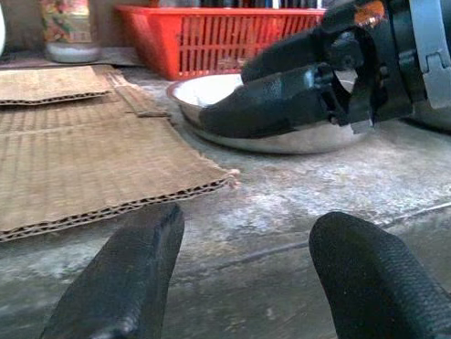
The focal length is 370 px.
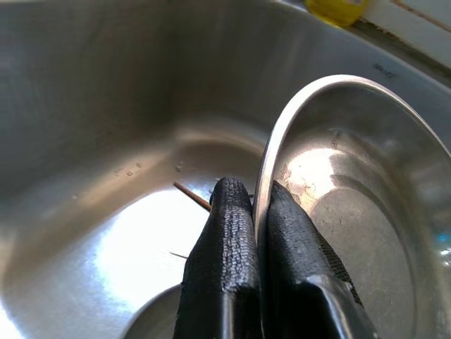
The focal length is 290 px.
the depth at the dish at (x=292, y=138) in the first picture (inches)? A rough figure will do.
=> Around 9 in
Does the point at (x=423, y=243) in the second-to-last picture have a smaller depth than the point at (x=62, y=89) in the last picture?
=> Yes
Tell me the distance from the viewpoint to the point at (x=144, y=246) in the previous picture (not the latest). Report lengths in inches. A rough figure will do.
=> Around 3 in
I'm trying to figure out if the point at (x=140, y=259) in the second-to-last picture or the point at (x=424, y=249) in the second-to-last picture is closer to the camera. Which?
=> The point at (x=140, y=259) in the second-to-last picture
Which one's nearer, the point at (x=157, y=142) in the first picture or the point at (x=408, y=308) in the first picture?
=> The point at (x=408, y=308) in the first picture
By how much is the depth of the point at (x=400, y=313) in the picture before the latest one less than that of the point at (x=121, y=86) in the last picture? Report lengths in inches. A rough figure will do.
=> 9 in
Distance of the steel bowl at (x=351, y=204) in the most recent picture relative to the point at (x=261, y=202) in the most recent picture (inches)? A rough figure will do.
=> Around 4 in
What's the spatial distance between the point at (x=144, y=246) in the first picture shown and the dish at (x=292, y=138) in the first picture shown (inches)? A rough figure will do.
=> Around 6 in
